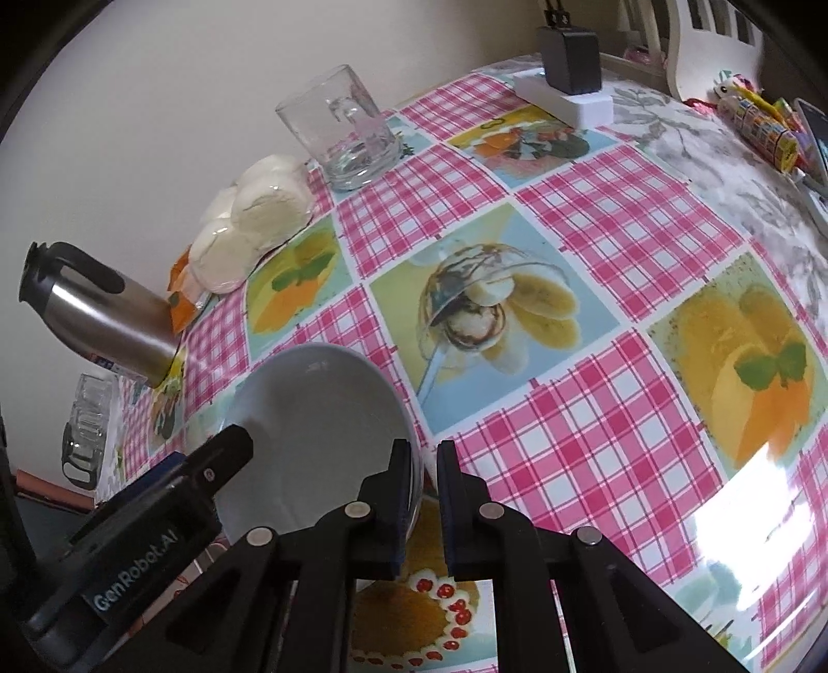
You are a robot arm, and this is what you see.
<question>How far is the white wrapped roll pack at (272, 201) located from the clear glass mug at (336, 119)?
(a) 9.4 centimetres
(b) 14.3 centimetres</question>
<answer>(a)</answer>
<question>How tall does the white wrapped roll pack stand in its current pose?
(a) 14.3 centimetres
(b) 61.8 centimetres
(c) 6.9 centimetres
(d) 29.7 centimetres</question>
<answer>(c)</answer>
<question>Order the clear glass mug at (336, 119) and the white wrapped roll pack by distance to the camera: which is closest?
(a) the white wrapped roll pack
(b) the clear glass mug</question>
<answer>(b)</answer>
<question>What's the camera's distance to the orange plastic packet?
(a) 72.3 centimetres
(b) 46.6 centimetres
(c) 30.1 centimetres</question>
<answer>(c)</answer>
